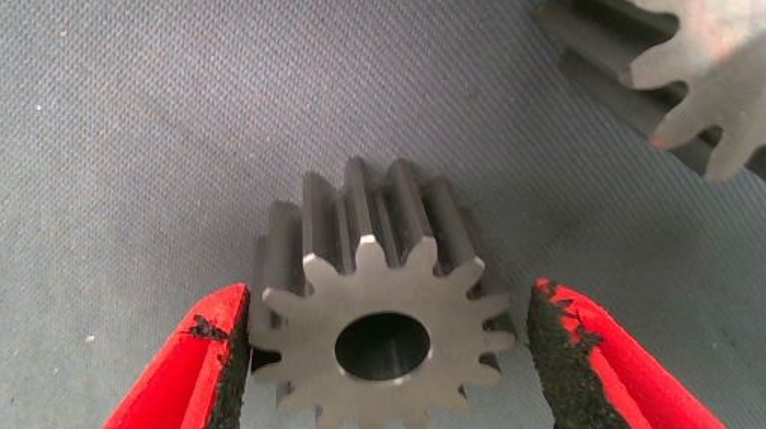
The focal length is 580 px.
the gear at (391, 333) depth value = 3.7 inches
the gear at (391, 333) physical width = 1.5 inches
